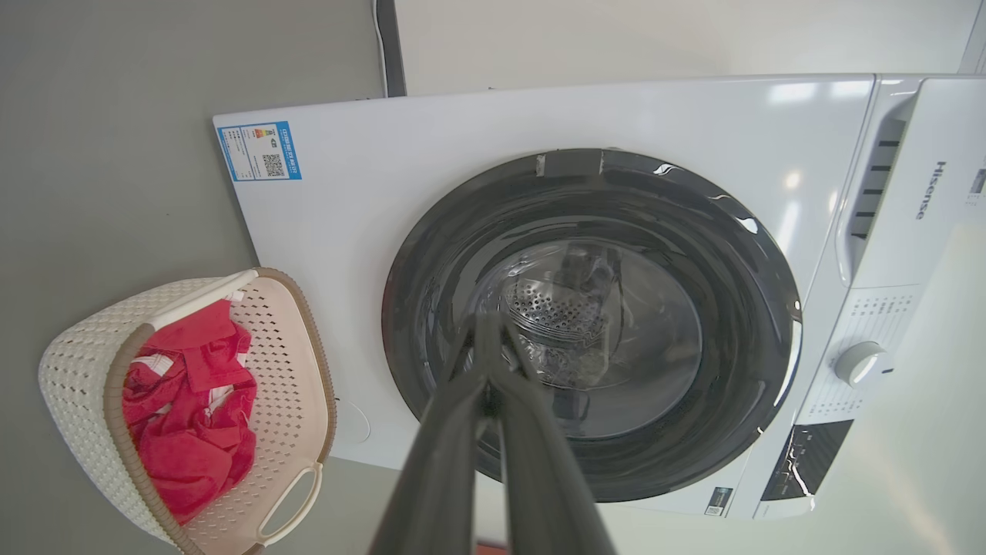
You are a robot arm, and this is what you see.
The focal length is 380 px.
How about the blue-bordered label located at 258,145, does it exceed 16 cm across?
no
How far away does the basket sit from the point where this was shot? A rough figure will do. Reply in plain English.
About 29 cm.
Which is nearer to the camera, would you say: the blue-bordered label located at 258,145 or the white washing machine? Reply in plain English.
It's the white washing machine.
